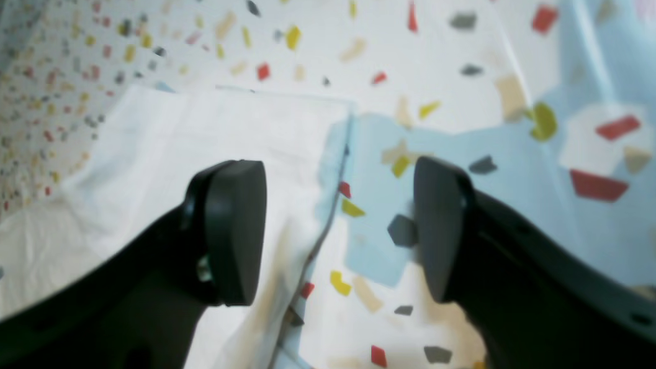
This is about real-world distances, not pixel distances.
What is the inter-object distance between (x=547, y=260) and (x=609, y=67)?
3.23 inches

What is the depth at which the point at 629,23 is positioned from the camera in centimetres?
10.3

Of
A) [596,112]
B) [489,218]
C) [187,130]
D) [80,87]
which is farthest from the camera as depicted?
[80,87]

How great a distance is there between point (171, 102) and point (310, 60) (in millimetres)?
117

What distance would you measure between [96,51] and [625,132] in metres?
0.37

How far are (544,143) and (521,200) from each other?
21 millimetres

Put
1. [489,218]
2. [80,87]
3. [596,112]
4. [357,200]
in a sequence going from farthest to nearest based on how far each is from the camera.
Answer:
[80,87] → [357,200] → [596,112] → [489,218]

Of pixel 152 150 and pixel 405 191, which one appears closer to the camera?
pixel 405 191

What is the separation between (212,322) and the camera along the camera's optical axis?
8.00 inches

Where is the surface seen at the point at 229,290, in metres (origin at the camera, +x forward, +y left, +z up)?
(0.087, 0.025, -0.027)

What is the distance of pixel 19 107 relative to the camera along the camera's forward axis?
1.324 feet

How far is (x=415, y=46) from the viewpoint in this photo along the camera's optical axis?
0.472 ft

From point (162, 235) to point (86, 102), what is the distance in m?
0.30

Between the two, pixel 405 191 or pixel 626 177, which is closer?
pixel 626 177

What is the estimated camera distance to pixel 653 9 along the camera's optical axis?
0.10 meters

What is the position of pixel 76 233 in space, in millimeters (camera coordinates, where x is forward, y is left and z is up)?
(307, 224, -44)

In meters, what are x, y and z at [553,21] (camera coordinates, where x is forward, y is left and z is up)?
(0.115, -0.078, 0.056)

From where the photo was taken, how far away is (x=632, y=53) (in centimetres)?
10.2

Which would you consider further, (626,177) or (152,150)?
(152,150)

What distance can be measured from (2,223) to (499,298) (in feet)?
1.81

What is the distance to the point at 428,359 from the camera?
132 mm

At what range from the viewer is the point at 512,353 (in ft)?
0.23

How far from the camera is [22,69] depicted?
1.329ft
